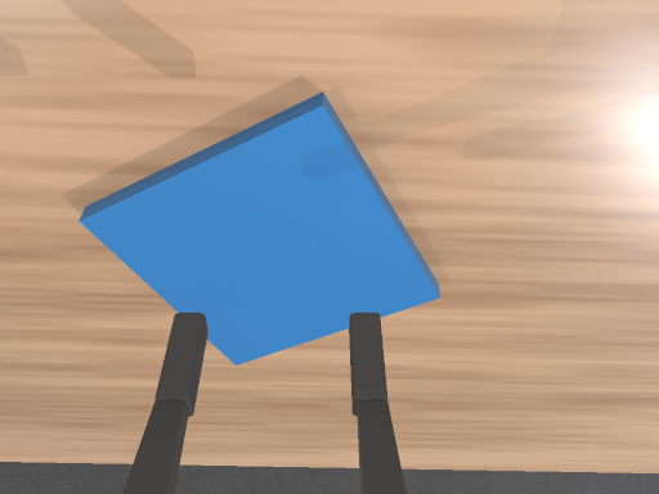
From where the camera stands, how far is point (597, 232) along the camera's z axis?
0.617 ft

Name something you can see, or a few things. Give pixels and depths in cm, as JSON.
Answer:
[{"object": "tile", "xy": [268, 234], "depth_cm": 18.0}]

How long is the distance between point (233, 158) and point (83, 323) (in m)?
0.10

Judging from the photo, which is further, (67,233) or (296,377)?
(296,377)

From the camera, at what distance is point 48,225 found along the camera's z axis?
0.613ft

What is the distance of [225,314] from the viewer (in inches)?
8.09

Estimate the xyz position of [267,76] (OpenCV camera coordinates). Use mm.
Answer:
(-16, -43, 152)

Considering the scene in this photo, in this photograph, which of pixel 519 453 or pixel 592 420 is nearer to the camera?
pixel 592 420

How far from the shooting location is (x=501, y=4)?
0.458 ft

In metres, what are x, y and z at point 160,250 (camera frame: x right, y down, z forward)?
(-0.052, 0.001, 0.185)

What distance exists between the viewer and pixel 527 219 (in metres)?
0.18

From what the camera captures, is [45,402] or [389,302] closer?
[389,302]

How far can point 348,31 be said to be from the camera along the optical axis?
0.472 feet

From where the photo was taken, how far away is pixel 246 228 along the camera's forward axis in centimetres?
17.8

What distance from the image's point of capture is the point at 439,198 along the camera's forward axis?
179mm

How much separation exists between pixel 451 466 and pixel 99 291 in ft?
0.61

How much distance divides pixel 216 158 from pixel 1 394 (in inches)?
6.43

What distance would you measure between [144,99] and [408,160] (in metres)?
0.07
